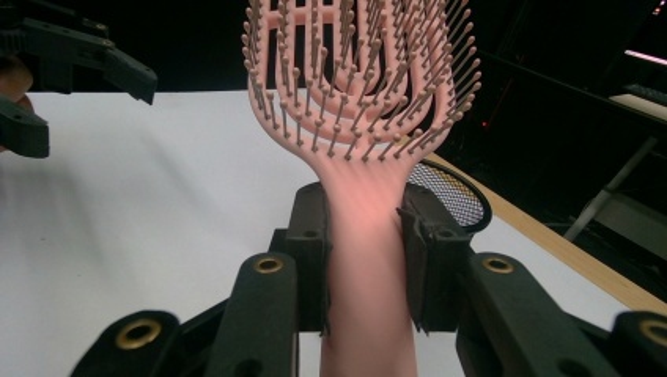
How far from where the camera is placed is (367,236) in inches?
3.20

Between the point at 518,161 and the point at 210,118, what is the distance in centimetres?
156.1

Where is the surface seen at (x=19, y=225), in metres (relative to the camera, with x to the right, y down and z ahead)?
(-0.229, 0.027, 0.249)

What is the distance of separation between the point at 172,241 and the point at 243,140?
0.622 feet

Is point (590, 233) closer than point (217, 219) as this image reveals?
No

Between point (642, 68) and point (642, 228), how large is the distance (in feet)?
1.969

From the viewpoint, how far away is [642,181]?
1289 mm

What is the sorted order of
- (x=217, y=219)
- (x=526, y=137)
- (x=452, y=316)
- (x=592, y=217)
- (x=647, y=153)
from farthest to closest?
(x=526, y=137) → (x=592, y=217) → (x=647, y=153) → (x=217, y=219) → (x=452, y=316)

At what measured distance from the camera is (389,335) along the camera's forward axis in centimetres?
7.9

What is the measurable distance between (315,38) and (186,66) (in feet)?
1.938

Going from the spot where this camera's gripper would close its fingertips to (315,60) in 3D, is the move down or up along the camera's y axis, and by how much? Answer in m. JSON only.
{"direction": "up", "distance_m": 0.038}

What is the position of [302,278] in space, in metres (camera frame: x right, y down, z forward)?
(-0.006, 0.019, 0.072)

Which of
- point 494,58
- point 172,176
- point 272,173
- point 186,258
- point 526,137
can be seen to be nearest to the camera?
point 186,258

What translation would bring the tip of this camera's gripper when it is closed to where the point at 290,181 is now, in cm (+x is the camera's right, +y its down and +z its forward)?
(-5.6, -1.4, 26.8)

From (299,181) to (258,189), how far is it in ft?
0.164

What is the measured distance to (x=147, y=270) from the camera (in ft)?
0.800

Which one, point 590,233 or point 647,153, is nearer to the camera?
point 647,153

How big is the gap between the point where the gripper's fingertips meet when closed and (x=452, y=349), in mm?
194

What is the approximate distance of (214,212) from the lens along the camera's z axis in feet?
1.017

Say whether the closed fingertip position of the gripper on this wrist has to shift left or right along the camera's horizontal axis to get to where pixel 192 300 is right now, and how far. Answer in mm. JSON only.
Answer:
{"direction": "left", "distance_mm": 105}

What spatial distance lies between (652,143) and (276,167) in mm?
1456

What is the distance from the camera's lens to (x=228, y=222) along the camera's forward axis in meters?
0.304

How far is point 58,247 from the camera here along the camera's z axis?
242mm

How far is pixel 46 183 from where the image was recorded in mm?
289

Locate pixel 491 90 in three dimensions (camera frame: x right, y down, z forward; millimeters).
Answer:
(806, -499, 1728)

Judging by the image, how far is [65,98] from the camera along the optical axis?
1.335ft

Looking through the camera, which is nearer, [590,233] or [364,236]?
[364,236]
